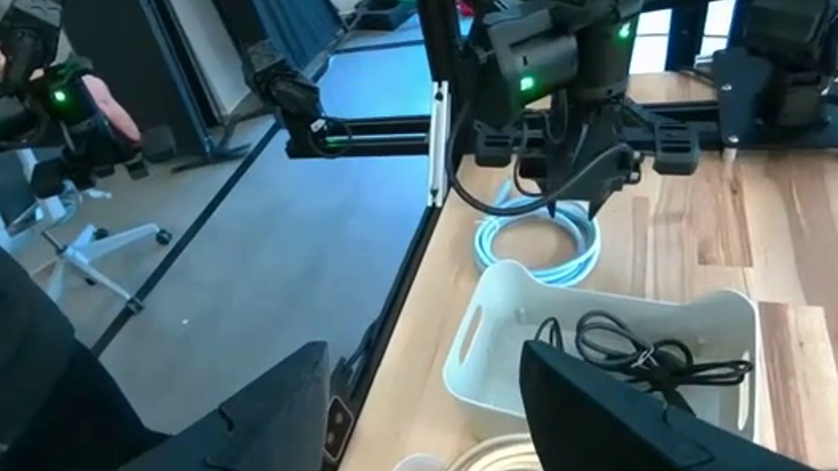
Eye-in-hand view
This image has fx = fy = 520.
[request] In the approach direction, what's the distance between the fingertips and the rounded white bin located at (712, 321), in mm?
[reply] ~250 mm.
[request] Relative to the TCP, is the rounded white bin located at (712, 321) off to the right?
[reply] Yes.
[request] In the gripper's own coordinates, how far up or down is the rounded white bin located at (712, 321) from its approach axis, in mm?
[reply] Down by 114 mm.
